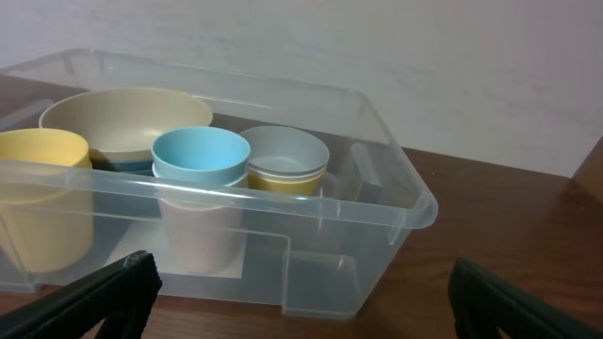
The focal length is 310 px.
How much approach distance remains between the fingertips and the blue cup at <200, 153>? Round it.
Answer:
~7 in.
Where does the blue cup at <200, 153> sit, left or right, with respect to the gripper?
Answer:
Left.
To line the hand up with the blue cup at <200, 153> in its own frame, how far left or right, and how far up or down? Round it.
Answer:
Left: 3 in, down: 1 in.
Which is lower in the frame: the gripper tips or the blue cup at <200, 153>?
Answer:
The gripper tips.
